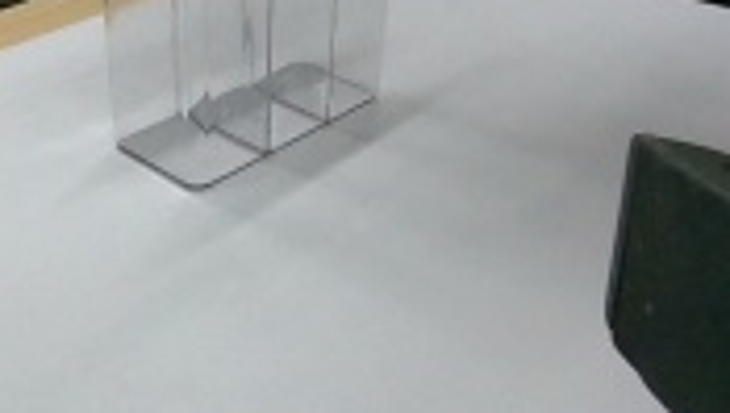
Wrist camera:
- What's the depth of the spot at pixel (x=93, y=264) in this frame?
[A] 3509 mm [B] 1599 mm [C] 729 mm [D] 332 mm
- [D]
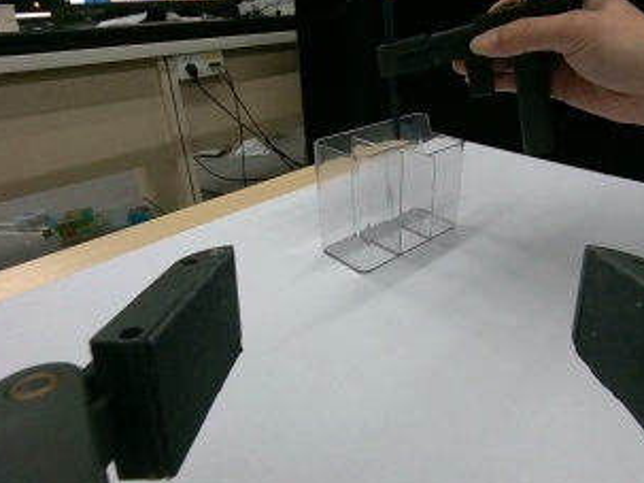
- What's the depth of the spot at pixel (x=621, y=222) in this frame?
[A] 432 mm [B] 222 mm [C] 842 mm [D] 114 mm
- [A]
